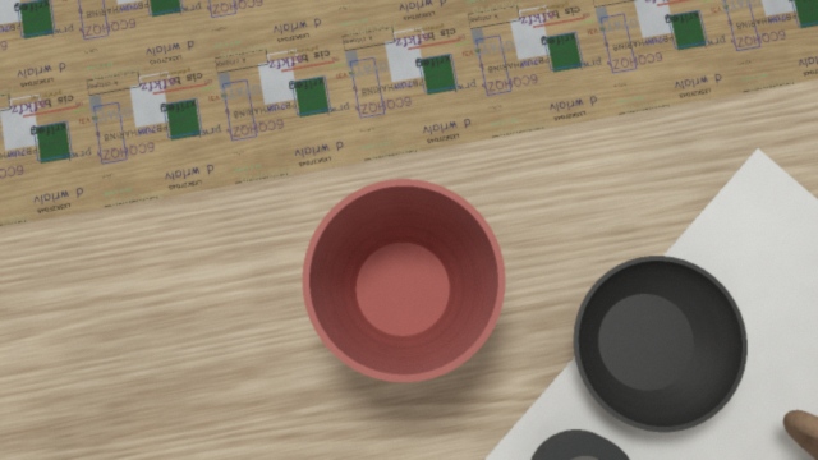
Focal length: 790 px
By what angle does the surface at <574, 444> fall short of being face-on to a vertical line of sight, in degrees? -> 1
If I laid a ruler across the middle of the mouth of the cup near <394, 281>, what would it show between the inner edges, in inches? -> 3.1
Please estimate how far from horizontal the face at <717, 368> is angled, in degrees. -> 54
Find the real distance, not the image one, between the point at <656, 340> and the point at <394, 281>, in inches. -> 5.5
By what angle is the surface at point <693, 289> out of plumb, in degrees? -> 37
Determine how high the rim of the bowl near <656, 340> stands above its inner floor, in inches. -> 0.9
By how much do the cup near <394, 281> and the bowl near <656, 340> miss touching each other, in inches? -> 2.0
